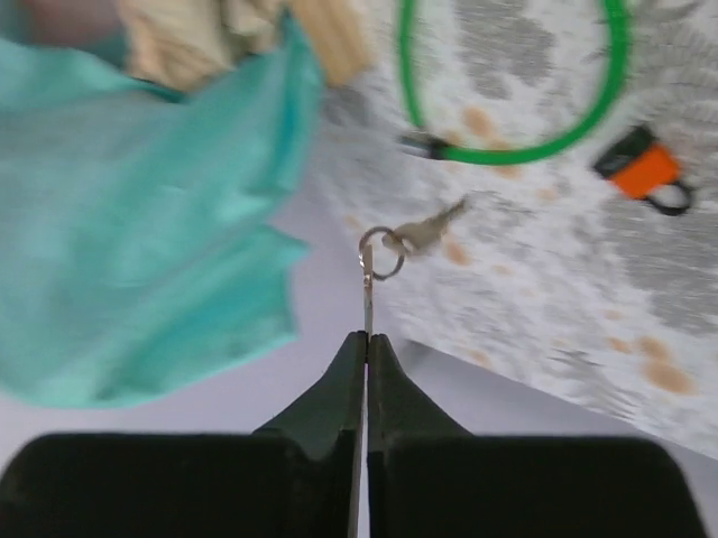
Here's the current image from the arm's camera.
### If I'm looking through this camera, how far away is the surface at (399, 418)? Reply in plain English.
3 inches, roughly.

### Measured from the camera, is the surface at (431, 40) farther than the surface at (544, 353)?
No

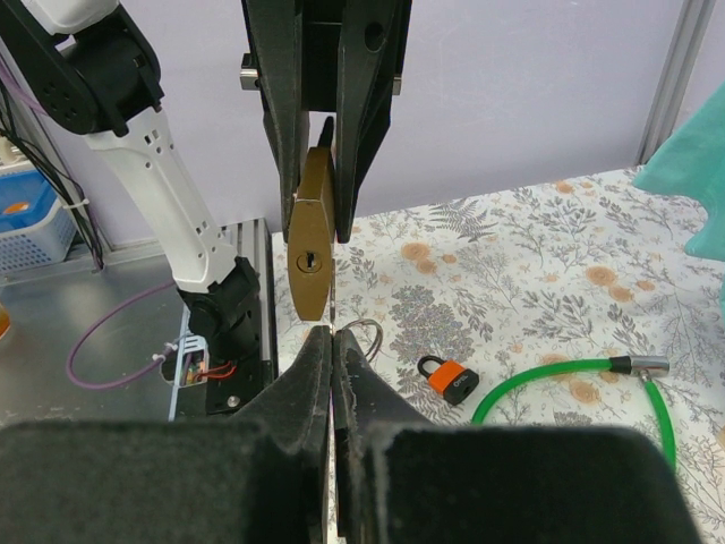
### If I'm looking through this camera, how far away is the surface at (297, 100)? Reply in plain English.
7 inches, roughly.

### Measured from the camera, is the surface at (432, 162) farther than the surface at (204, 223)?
Yes

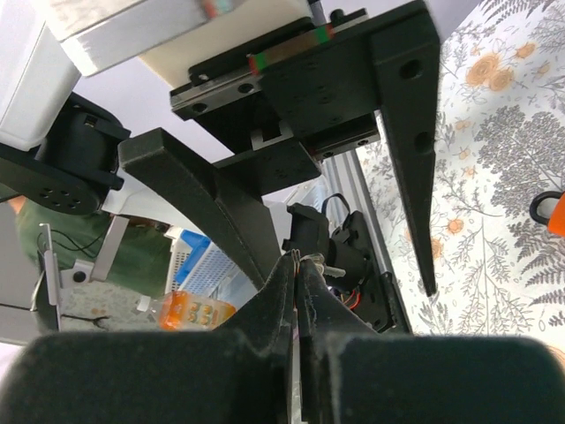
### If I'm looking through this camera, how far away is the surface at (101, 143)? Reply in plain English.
14 inches, roughly.

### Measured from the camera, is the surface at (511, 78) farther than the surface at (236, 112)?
Yes

